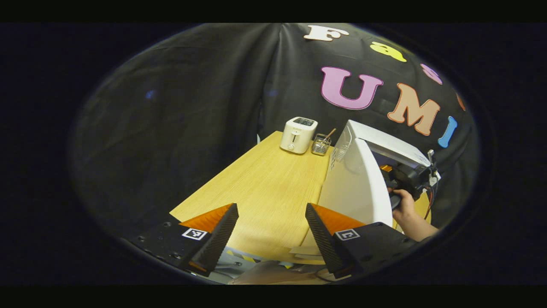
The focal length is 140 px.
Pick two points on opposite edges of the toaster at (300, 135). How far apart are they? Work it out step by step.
Actual size ≈ 12.9 cm
Endpoints: (283, 130), (311, 139)
Size in pixels = √((311 - 283)² + (139 - 130)²) = 29 px
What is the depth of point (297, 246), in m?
0.249
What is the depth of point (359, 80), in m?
0.464
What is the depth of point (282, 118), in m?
0.763
